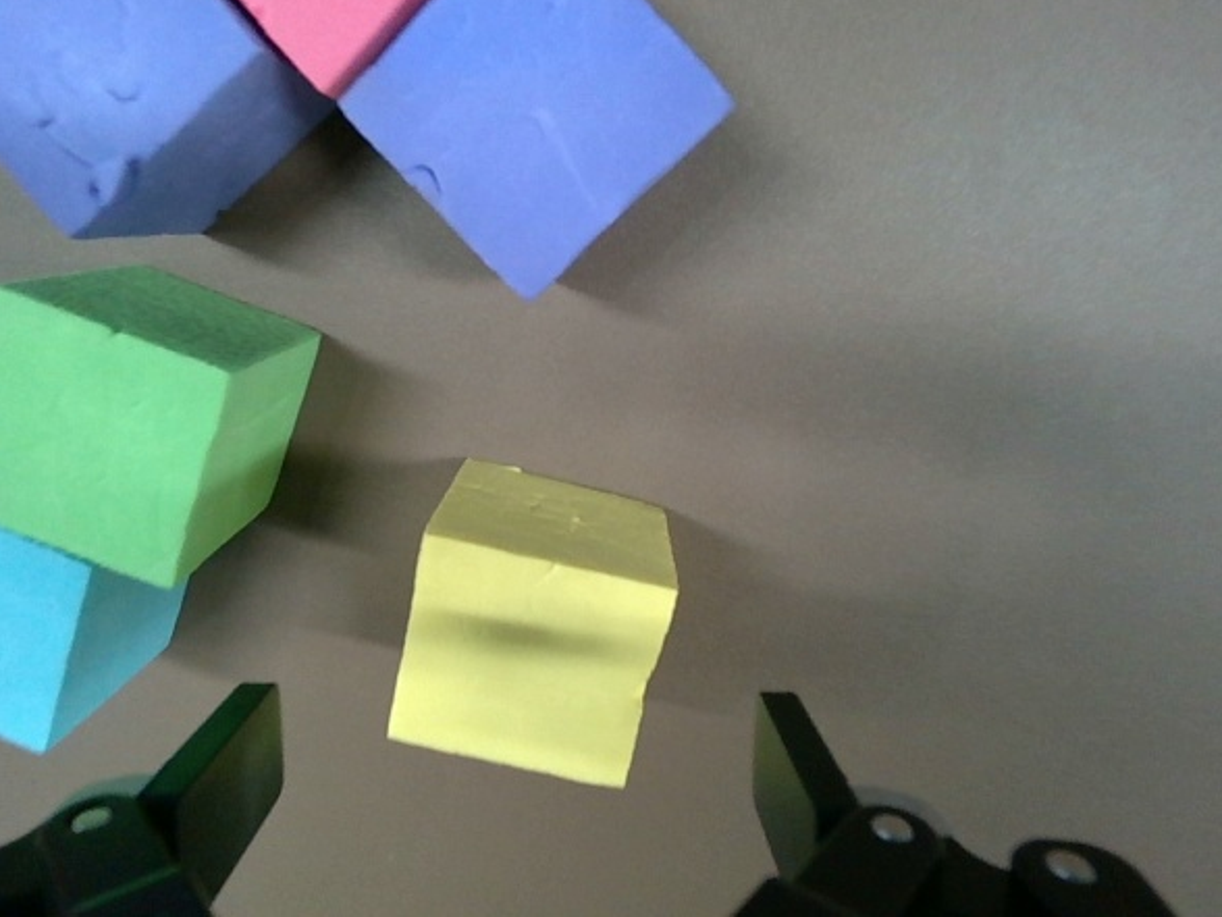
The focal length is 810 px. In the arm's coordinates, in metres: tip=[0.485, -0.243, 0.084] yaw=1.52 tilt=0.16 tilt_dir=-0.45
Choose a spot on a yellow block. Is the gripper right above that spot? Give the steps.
Yellow block: pixel (537, 624)
Going straight down, the gripper lands at: (536, 647)
Error right in the picture: about 0.000 m
Error up in the picture: about 0.006 m
Picture right, in the arm's axes = (cos(yaw), sin(yaw)) = (cos(1.52), sin(1.52)) = (0.051, 0.999)
Picture up, in the arm's axes = (-sin(yaw), cos(yaw)) = (-0.999, 0.051)
Move = error right * picture right + error up * picture up = 0.000 * (0.051, 0.999) + 0.006 * (-0.999, 0.051) = (-0.006, 0.000) m
Goal = tip + move = (0.485, -0.243) + (-0.006, 0.000) = (0.479, -0.243) m
Distance to move = sqrt((-0.006)^2 + 0.000^2) = 0.006 m
Lined up (within 0.02 m)? 0.006 < 0.02, so yes
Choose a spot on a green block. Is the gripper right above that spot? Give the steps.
Green block: pixel (129, 421)
Going straight down, the gripper lands at: (536, 647)
Error right in the picture: about -0.095 m
Error up in the picture: about 0.057 m
Picture right, in the arm's axes = (cos(yaw), sin(yaw)) = (cos(1.52), sin(1.52)) = (0.051, 0.999)
Picture up, in the arm's axes = (-sin(yaw), cos(yaw)) = (-0.999, 0.051)
Move = error right * picture right + error up * picture up = -0.095 * (0.051, 0.999) + 0.057 * (-0.999, 0.051) = (-0.062, -0.092) m
Goal = tip + move = (0.485, -0.243) + (-0.062, -0.092) = (0.423, -0.335) m
Distance to move = sqrt((-0.062)^2 + (-0.092)^2) = 0.111 m
Lined up (within 0.02 m)? 0.111 >= 0.02, so no
